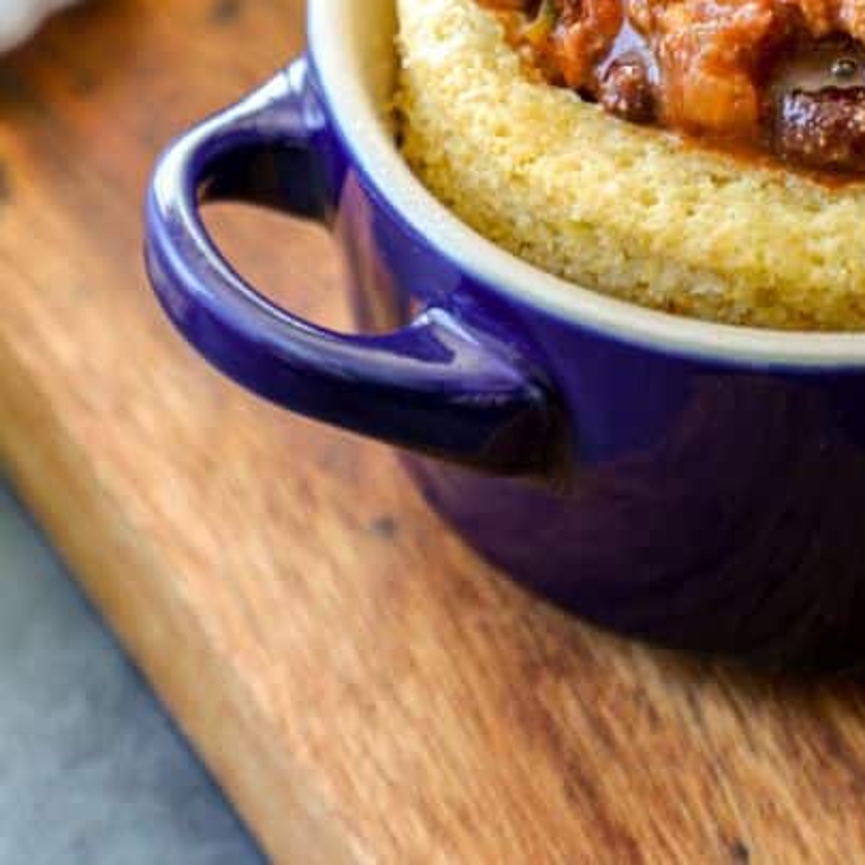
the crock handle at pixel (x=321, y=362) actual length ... 4 cm
